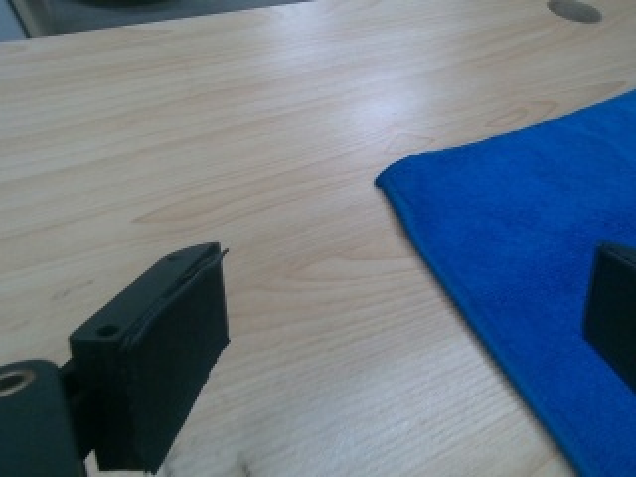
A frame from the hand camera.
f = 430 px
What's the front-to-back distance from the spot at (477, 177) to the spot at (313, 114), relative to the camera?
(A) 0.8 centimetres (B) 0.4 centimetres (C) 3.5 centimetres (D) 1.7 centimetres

C

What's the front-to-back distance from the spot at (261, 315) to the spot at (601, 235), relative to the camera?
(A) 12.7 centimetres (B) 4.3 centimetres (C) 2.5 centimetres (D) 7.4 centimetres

C

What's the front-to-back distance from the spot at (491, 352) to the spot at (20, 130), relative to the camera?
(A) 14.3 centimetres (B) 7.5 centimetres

B

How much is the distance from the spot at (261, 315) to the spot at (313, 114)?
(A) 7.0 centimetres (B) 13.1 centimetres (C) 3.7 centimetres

B

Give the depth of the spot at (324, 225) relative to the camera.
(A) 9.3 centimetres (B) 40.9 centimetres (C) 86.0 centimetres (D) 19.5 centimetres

D

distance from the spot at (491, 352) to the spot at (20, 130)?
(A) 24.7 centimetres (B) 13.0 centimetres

A

